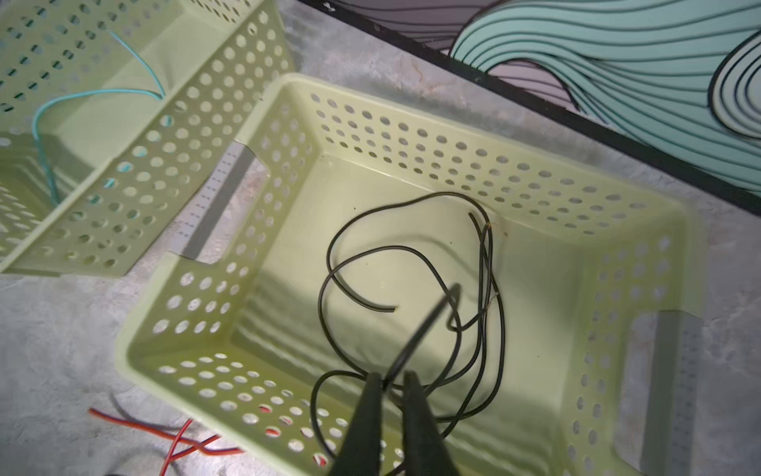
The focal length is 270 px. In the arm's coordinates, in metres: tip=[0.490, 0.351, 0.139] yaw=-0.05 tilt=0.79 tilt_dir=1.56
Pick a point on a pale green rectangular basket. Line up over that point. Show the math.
Pale green rectangular basket: pixel (136, 151)
Where the gripper would land: (388, 387)
Error right in the picture ~ -0.204 m
Error up in the picture ~ 0.141 m
Picture right, in the arm's axes = (cos(yaw), sin(yaw)) = (cos(-0.05), sin(-0.05)) = (0.999, -0.050)
Picture up, in the arm's axes = (-sin(yaw), cos(yaw)) = (0.050, 0.999)
Move = error right * picture right + error up * picture up = -0.204 * (0.999, -0.050) + 0.141 * (0.050, 0.999) = (-0.197, 0.151) m
New position = tip + move = (0.490, 0.351) + (-0.197, 0.151) = (0.293, 0.502) m
Distance to move = sqrt((-0.197)**2 + 0.151**2) = 0.248 m
Lined up to begin with (within 0.02 m)? 0.248 >= 0.02, so no
